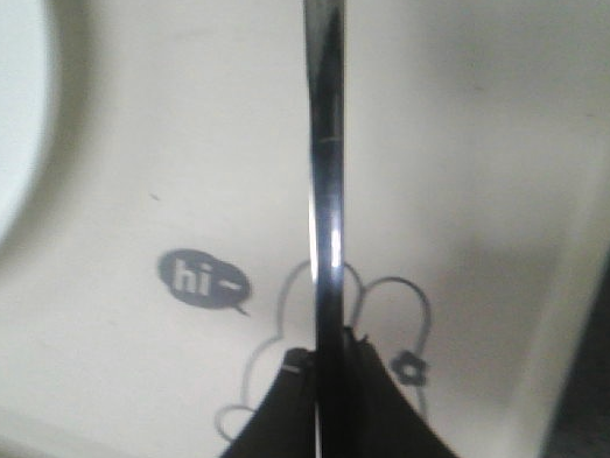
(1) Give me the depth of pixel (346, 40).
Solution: About 17.8 centimeters.
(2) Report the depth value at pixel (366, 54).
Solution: About 17.7 centimeters.
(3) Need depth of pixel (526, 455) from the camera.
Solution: About 18.1 centimeters.
